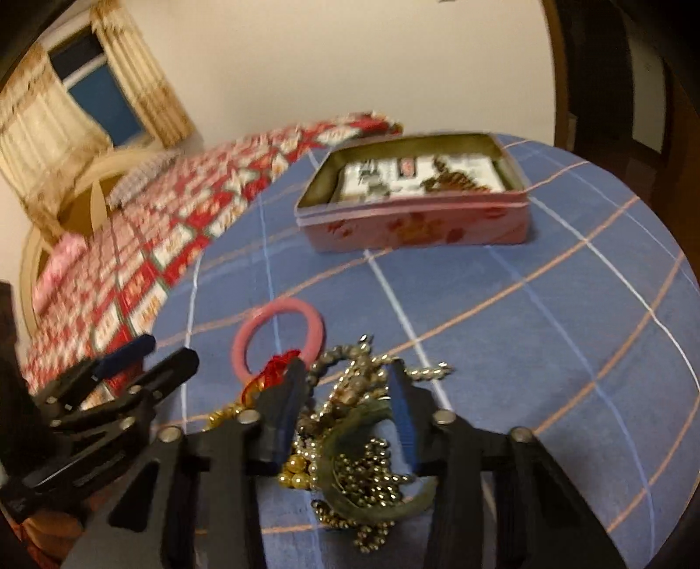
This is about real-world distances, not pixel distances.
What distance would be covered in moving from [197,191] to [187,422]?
0.603 m

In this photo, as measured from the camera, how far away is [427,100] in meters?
1.064

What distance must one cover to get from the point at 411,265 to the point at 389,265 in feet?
0.061

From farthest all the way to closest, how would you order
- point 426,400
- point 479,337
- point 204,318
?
point 204,318, point 479,337, point 426,400

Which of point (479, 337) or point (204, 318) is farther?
point (204, 318)

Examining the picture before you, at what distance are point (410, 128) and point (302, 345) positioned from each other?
1.531 metres

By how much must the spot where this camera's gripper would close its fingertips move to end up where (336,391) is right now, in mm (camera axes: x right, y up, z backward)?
(-4, -18, -20)

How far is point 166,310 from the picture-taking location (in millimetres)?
260

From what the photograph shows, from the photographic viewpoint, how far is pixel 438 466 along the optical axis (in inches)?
2.40

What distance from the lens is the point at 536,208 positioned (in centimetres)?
19.9

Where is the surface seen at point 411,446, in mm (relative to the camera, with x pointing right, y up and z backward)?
(20, -43, -68)

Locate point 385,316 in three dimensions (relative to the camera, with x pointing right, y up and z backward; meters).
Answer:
(0.030, -0.012, -0.184)

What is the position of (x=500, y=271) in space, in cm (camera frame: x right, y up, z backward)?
(11.8, 2.0, -17.4)

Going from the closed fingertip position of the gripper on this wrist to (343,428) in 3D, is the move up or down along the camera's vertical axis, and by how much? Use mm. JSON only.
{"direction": "down", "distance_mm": 27}

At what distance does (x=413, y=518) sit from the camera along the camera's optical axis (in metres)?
0.096

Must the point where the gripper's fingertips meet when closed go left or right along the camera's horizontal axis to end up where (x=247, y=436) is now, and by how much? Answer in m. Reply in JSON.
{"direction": "left", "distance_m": 0.028}

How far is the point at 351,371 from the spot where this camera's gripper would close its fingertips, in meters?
0.033

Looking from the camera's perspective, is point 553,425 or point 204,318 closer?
point 553,425

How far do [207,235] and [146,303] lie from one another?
142mm

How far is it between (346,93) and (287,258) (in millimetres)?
1557

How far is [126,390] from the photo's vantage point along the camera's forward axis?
97mm

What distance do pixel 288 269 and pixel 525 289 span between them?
202 mm

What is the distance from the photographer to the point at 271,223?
1.000 feet

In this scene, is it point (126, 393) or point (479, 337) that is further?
point (479, 337)

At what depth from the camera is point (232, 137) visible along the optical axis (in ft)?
6.787

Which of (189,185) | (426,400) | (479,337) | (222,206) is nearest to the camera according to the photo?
(426,400)

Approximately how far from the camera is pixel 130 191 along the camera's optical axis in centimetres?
123.5
